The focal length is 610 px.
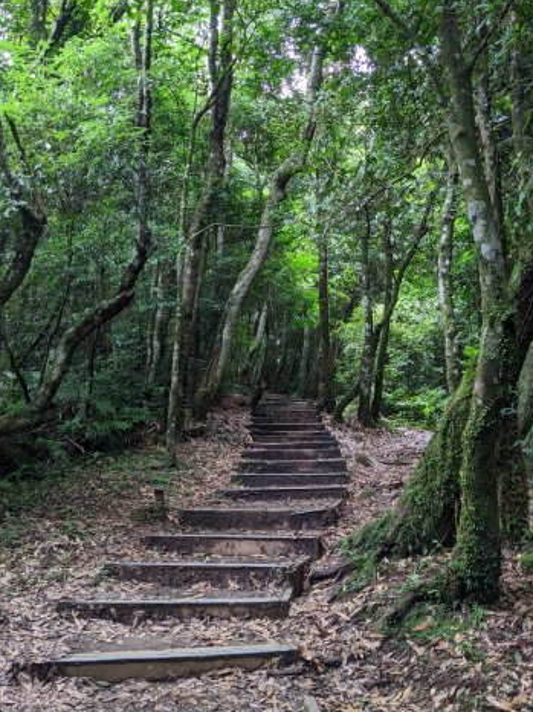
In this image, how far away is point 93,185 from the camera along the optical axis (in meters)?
9.31

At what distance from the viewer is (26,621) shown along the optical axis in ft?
18.4

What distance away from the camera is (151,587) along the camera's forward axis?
21.6 ft

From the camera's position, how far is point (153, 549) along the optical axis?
756 cm

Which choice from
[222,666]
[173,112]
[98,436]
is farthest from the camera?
[173,112]

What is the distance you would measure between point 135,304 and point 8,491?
5.15m

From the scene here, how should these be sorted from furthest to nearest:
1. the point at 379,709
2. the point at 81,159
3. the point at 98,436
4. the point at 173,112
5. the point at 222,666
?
the point at 173,112
the point at 98,436
the point at 81,159
the point at 222,666
the point at 379,709

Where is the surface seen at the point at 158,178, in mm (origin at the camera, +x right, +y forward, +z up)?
(-1973, 10999, 3238)

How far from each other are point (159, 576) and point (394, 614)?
2.83 metres

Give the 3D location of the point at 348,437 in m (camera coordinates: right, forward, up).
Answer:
(1.86, 14.01, -1.83)

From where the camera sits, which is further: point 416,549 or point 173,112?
point 173,112

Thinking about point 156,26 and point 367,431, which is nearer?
point 156,26

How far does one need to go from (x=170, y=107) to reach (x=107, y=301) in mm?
6468

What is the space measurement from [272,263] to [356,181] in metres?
10.7

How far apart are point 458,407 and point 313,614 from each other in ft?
7.41

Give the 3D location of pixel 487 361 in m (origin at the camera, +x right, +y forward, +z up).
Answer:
(1.58, 4.40, -0.04)

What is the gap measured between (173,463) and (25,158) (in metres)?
5.33

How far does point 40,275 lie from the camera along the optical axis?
1035 cm

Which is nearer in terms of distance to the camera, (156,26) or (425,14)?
(425,14)

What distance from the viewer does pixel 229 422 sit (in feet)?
47.4

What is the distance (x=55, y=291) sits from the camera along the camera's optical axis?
428 inches

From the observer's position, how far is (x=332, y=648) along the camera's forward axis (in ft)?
16.2

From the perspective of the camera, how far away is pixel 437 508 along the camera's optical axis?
18.3ft
